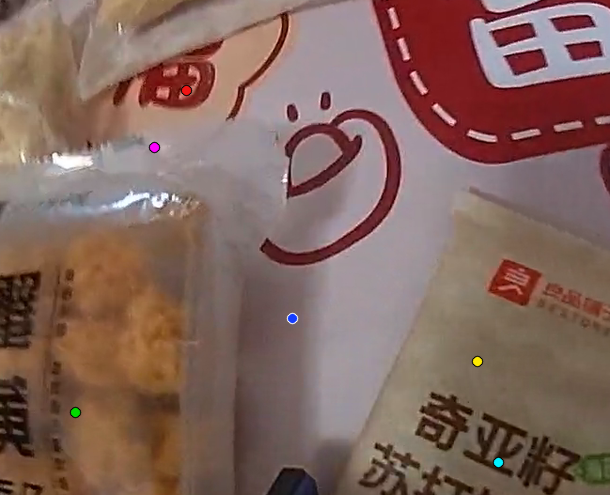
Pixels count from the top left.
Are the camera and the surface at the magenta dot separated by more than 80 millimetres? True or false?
true
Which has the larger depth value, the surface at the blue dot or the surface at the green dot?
the surface at the blue dot
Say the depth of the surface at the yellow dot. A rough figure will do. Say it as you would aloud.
one hundred nine millimetres
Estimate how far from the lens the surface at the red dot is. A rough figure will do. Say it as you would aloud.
one hundred seventy-six millimetres
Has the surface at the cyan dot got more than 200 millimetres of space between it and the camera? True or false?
false
